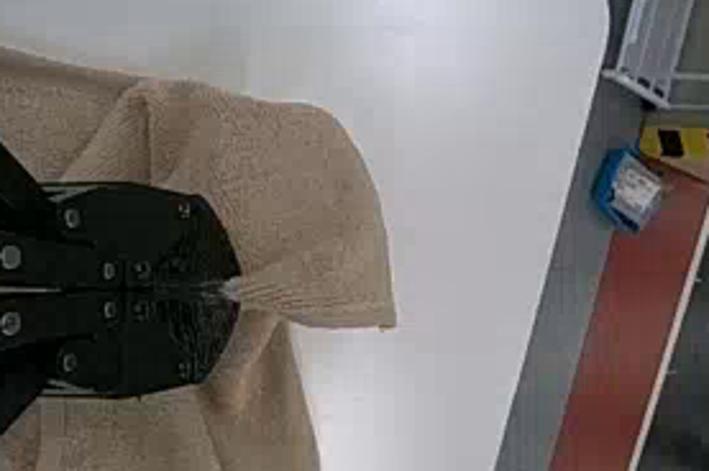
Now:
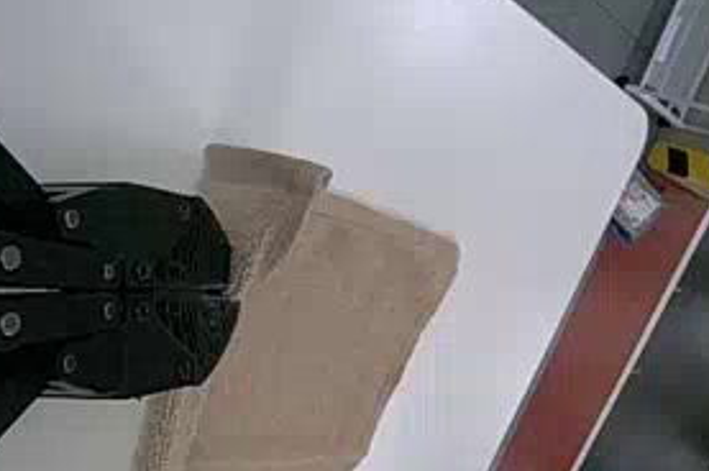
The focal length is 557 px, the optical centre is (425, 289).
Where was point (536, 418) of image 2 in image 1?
[574, 434]
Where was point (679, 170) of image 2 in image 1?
[673, 150]
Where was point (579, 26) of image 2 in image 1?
hidden
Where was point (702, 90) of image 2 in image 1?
[682, 63]
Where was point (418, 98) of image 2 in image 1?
out of view
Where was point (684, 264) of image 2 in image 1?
[699, 255]
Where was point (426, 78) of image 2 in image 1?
out of view
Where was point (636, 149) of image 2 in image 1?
[601, 32]
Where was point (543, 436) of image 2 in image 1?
[586, 453]
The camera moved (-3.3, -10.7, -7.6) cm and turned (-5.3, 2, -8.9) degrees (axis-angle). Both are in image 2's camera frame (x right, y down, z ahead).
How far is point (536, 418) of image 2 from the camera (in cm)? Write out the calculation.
Match in image 1: (574, 434)
Lens distortion: small
Without the rotation = (574, 434) rotated by (5.3, -2, 8.9) degrees = (531, 398)
Parallax in y = 398 − 418 = -20 px
Pixels from centre = 398 − 289 = 109 px
Depth = (focal length × move down − pixels from centre × move ahead) ÷ parallax = (557 × (-10.7) − 109 × (-7.6)) ÷ (-20) = (-5959.9 − (-828.4)) ÷ (-20) = -5131.5 ÷ (-20) = 256.6 cm
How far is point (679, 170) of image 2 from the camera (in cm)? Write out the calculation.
Match in image 1: (673, 150)
Lens distortion: small
Without the rotation = (673, 150) rotated by (5.3, -2, 8.9) degrees = (678, 136)
Parallax in y = 136 − 170 = -34 px
Pixels from centre = 136 − 289 = -153 px
Depth = (focal length × move down − pixels from centre × move ahead) ÷ parallax = (557 × (-10.7) − (-153) × (-7.6)) ÷ (-34) = (-5959.9 − 1162.8) ÷ (-34) = -7122.7 ÷ (-34) = 209.5 cm
